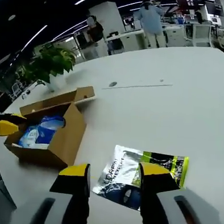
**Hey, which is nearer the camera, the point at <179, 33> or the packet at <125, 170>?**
packet at <125, 170>

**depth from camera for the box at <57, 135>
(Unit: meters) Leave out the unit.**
0.236

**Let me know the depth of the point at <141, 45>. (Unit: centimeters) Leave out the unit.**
283.5

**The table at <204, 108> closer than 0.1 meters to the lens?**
No

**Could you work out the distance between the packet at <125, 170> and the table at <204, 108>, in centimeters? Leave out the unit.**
26.2

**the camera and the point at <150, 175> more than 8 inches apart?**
No

